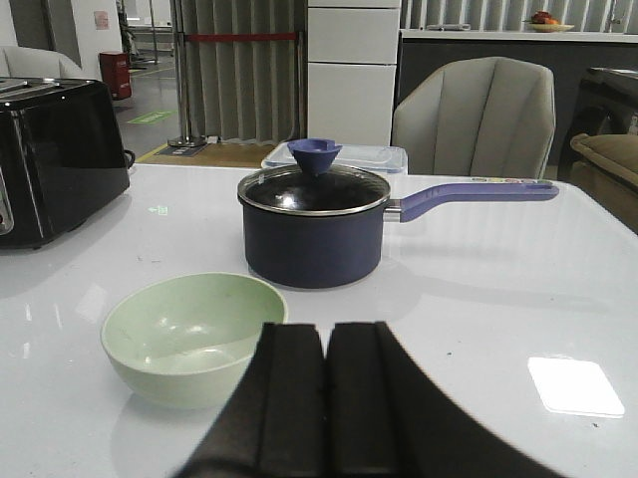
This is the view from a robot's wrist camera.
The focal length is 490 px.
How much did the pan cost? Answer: I can't tell the pan's price from a photo.
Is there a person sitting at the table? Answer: No, nobody is there.
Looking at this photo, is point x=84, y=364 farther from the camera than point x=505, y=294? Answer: No.
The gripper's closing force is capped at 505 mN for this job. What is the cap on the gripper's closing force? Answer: The closing force is capped at 505 mN.
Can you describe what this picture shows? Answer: A dark gripper reaches over a white table holding a bowl, a lidded pan with a long handle and a black appliance, with chairs and cabinets behind.
